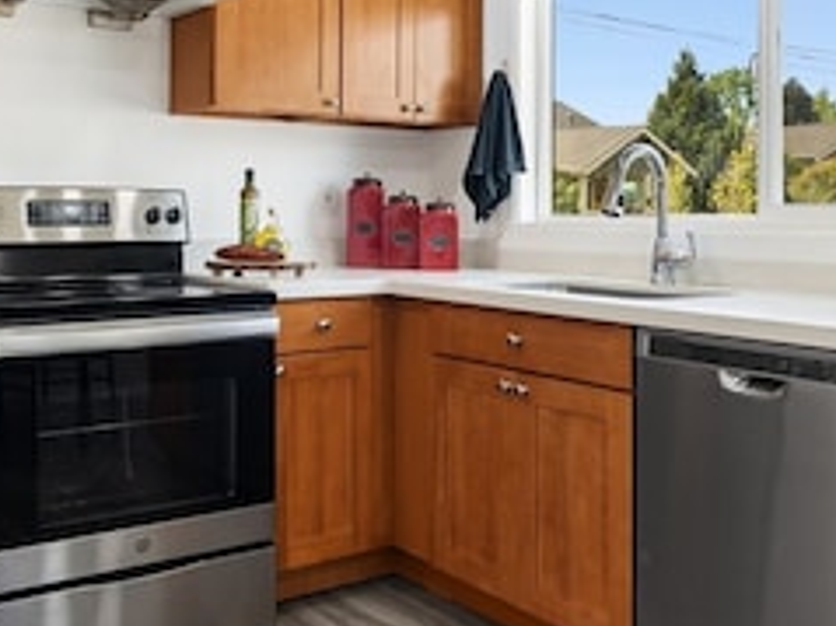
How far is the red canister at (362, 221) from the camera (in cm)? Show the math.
Edges: (366, 175), (361, 267)
Real size ≈ 32.9 cm
Size in pixels = √((366 − 361)² + (267 − 175)²) = 92 px
Focal length ≈ 1090 px
Distance = focal length × real size / size in pixels = 1090 × 32.9 / 92 = 389.8 cm
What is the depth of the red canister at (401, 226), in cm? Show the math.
Edges: (404, 193), (400, 269)
Real size ≈ 27.1 cm
Size in pixels = √((404 − 400)² + (269 − 193)²) = 76 px
Distance = focal length × real size / size in pixels = 1090 × 27.1 / 76 = 388.7 cm
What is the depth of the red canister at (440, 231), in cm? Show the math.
Edges: (440, 201), (440, 271)
Real size ≈ 24.9 cm
Size in pixels = 271 − 201 = 70 px
Distance = focal length × real size / size in pixels = 1090 × 24.9 / 70 = 387.7 cm
